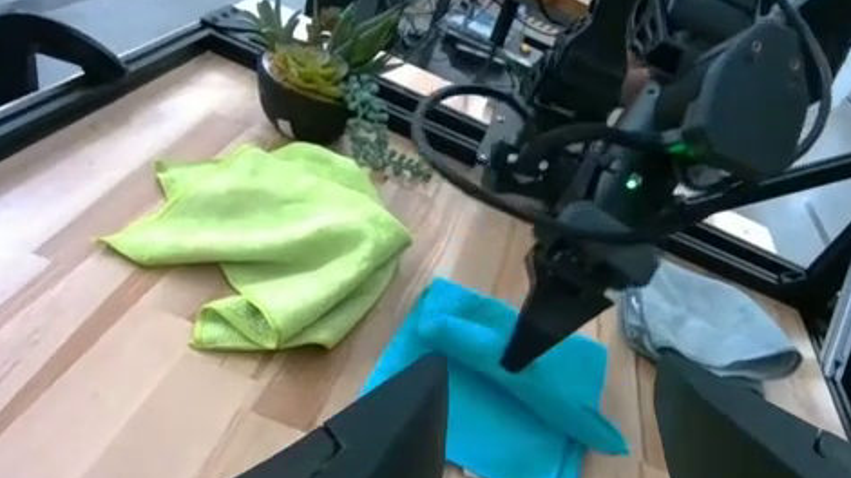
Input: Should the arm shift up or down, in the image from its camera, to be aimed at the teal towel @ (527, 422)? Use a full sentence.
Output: In this camera frame, the fingers aim at the teal towel @ (527, 422) once they move down.
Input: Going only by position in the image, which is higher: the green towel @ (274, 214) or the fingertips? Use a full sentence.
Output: In the image, the green towel @ (274, 214) appears higher than the fingertips.
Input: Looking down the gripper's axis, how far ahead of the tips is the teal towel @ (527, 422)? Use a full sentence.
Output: The axial distance from the jaws to the teal towel @ (527, 422) is 262mm.
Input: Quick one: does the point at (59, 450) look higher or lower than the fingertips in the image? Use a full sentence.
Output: The point at (59, 450) is lower in the image.
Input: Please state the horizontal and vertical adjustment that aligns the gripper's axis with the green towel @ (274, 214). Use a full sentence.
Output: The in-plane displacement from the gripper axis to the green towel @ (274, 214) amounts to 185mm to the left and 46mm down.
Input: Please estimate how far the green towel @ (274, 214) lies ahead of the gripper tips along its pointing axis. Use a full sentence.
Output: The along-axis distance from the fingertips to the green towel @ (274, 214) works out to 327mm.
